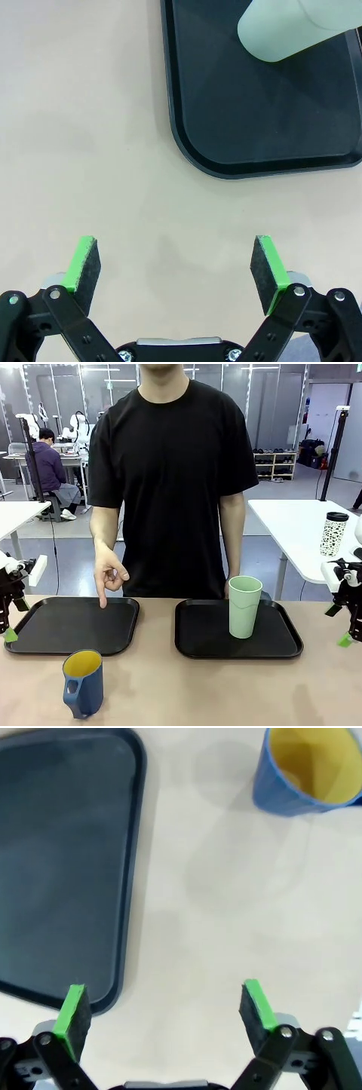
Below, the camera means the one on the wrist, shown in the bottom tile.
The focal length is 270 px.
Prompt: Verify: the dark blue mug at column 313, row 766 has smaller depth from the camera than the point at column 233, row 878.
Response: Yes

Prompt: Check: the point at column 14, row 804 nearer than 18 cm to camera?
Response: No

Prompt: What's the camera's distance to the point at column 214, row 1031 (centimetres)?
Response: 30.4 cm

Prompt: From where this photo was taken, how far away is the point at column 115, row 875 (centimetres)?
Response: 27.8 cm

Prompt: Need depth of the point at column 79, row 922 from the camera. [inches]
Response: 11.4 in

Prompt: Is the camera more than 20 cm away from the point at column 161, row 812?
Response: Yes

